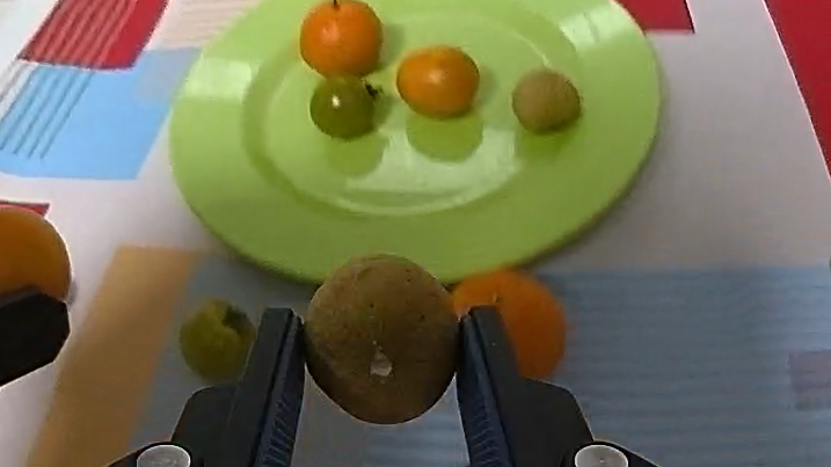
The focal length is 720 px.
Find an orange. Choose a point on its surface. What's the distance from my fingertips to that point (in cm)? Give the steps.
Where the fingertips would meet: pixel (385, 332), depth: about 12.9 cm
Orange: pixel (526, 303), depth: about 21.0 cm
Forward = object depth - fingertip depth = 21.0 - 12.9 = 8.1 cm
Right of the fingertips: about 4.4 cm
Down from the fingertips: about 1.4 cm
Distance = sqrt(forward^2 + right^2 + down^2) = sqrt(8.1^2 + 4.4^2 + 1.4^2) = 9.3 cm
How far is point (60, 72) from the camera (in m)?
0.39
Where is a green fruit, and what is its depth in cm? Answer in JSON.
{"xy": [217, 334], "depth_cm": 22.9}
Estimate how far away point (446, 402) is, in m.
0.22
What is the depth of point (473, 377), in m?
0.10
